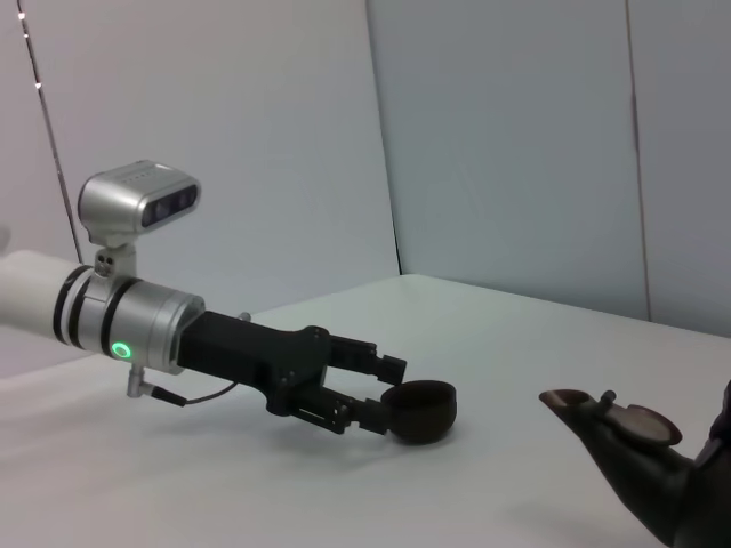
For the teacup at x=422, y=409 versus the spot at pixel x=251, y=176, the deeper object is the spot at pixel x=251, y=176.
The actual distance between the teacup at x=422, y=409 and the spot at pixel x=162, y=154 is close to 47.8 cm.
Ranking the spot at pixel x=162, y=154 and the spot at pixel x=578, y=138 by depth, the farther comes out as the spot at pixel x=162, y=154.
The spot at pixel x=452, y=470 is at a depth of 41.3 cm.
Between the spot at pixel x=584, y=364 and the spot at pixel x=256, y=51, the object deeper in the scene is the spot at pixel x=256, y=51.
